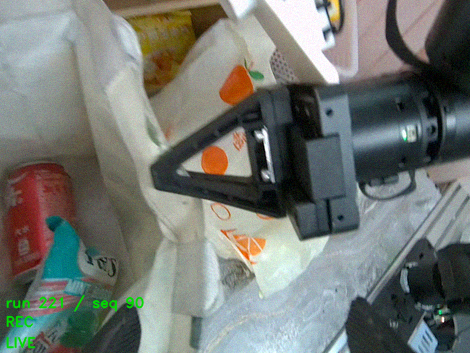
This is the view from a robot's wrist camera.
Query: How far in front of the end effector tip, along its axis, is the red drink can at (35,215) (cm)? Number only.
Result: 17.3
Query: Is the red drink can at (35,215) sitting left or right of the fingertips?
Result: left
